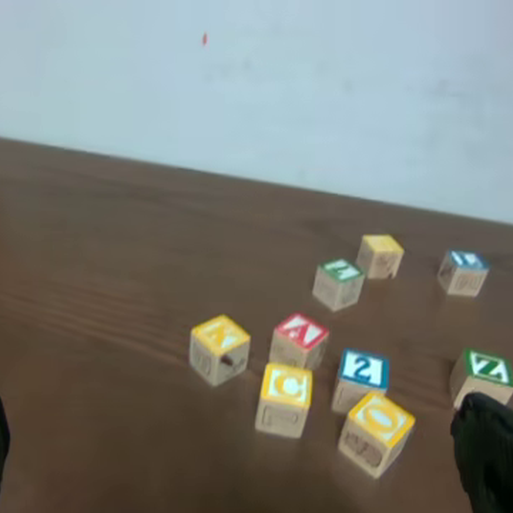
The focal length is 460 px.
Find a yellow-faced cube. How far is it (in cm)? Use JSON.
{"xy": [381, 254], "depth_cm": 42.9}
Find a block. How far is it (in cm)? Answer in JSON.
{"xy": [381, 422], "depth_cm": 26.3}
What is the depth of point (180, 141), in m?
0.628
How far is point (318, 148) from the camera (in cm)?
58.7
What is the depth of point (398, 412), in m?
0.269
